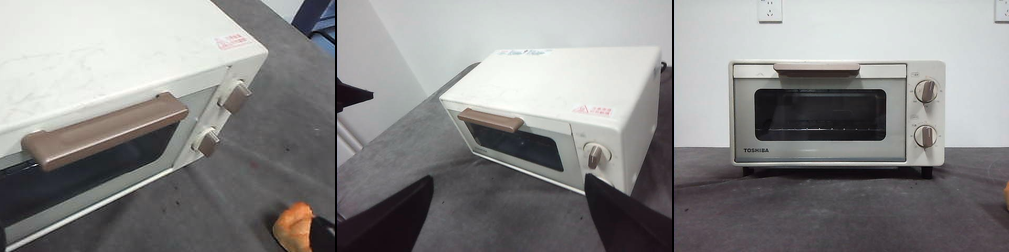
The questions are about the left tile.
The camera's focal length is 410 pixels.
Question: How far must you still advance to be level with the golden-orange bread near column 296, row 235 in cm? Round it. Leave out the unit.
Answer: 32

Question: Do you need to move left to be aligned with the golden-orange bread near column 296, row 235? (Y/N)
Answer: N.

